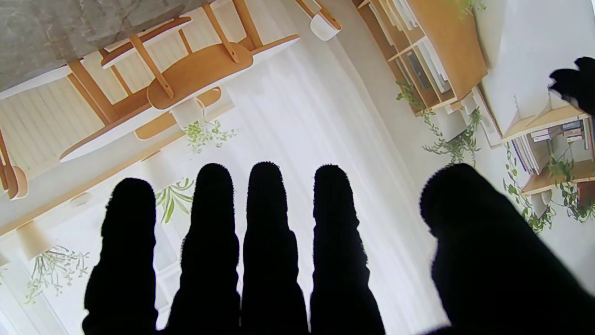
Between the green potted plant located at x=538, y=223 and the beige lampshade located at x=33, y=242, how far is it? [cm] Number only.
101.9
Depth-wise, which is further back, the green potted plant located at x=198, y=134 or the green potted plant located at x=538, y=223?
green potted plant located at x=538, y=223
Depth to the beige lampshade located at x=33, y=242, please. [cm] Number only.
44.0
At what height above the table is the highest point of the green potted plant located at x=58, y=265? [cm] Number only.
27.9
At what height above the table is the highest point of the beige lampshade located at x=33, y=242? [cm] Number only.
22.0
